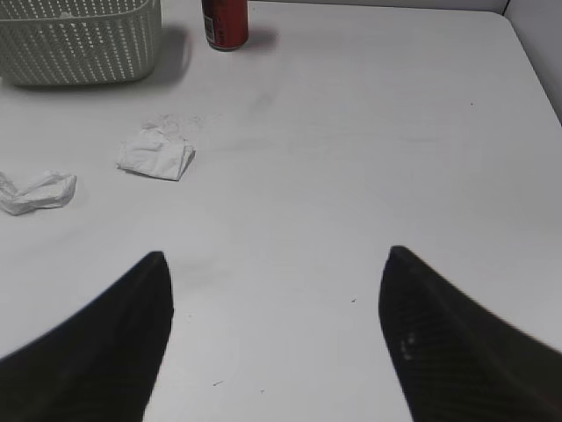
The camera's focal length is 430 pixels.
the white tissue wad at column 159, row 154 axial distance ahead of gripper - 12.1 inches
sideways offset of the white tissue wad at column 159, row 154 from fingertips - Left by 4.4 inches
